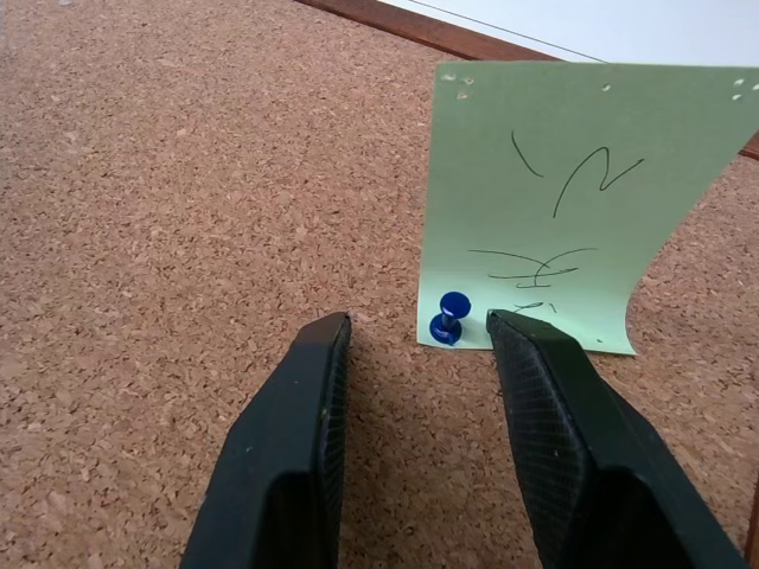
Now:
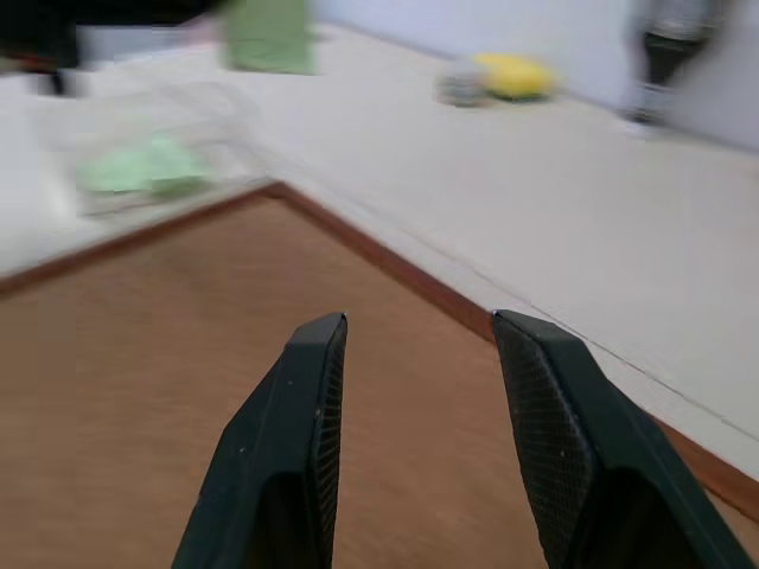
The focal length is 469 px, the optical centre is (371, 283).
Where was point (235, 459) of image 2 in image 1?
on the gripper
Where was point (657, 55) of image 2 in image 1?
out of view
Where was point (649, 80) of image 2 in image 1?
out of view
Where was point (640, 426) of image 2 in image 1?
on the gripper
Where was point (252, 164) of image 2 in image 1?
out of view
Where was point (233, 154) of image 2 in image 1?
out of view
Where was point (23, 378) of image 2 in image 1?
out of view
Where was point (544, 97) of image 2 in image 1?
out of view
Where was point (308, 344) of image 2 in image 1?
on the gripper
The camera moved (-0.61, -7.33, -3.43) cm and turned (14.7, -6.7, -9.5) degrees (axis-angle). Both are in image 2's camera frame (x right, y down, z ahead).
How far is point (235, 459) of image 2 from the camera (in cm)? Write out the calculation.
Match in image 1: it moves with the camera, so can't triangulate
Estimated depth ≈ 6.0 cm
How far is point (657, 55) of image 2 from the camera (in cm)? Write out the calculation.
Match in image 1: out of view, so can't triangulate
Estimated depth ≈ 44.7 cm
